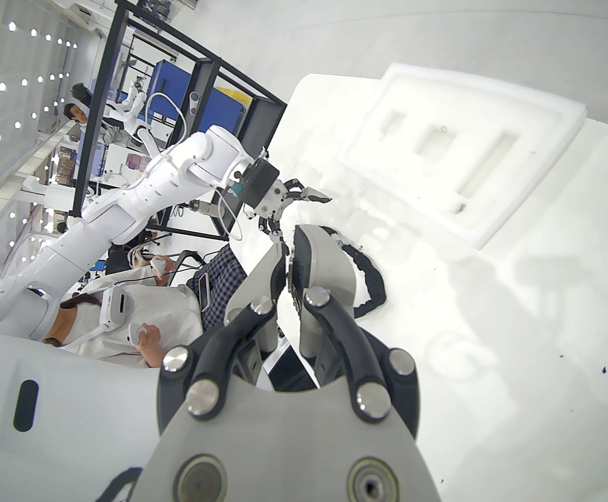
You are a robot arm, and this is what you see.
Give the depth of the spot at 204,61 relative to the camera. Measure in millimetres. approximately 933 millimetres
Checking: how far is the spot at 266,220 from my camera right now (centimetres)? approximately 42.9 centimetres
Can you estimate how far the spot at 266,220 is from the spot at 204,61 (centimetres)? approximately 95.9 centimetres
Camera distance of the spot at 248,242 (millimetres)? approximately 749 millimetres
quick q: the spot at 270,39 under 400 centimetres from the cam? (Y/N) Y
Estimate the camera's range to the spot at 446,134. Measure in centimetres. approximately 33.5 centimetres
